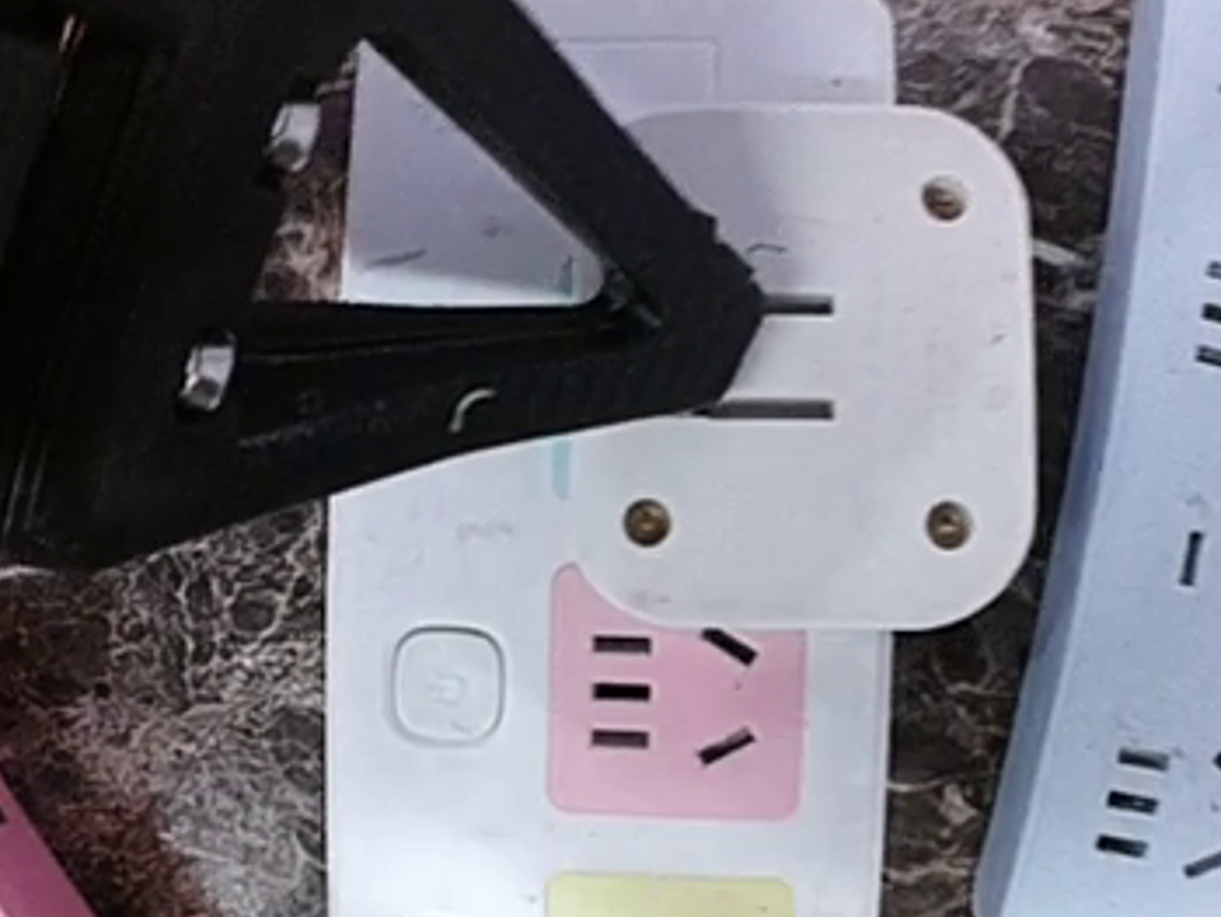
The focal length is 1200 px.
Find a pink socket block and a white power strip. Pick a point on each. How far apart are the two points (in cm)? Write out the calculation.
Pink socket block: at (671, 720), depth ~ 15.7 cm
White power strip: at (1184, 685), depth ~ 15.4 cm
Gap across the image ~ 7.2 cm
Depth gap = 15.7 - 15.4 = 0.3 cm
Distance = sqrt(gap across the image**2 + depth gap**2) = sqrt(7.2**2 + 0.3**2) = 7.2 cm
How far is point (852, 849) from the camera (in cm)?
15.5
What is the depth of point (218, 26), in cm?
7.5
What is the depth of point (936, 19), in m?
0.186
